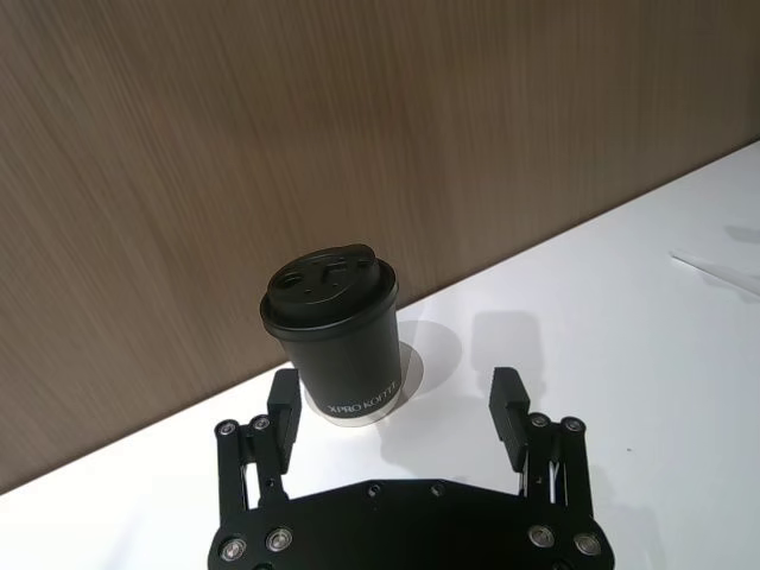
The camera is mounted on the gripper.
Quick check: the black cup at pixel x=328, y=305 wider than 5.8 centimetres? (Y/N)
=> Y
